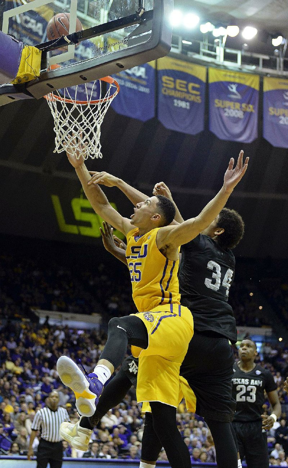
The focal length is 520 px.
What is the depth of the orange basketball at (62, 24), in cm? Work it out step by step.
Edges: (46, 34), (81, 23)
Actual size across the line of sight ≈ 30.0 cm
Apparent size = sqrt((81 - 46)^2 + (34 - 23)^2) = 37 px
Depth = focal length * actual size / apparent size = 520 * 30.0 / 37 = 421.6 cm
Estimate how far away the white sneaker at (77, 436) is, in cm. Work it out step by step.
Edges: (60, 424), (89, 444)
Actual size across the line of sight ≈ 25.0 cm
Apparent size = sqrt((89 - 60)^2 + (444 - 424)^2) = 35 px
Depth = focal length * actual size / apparent size = 520 * 25.0 / 35 = 371.4 cm
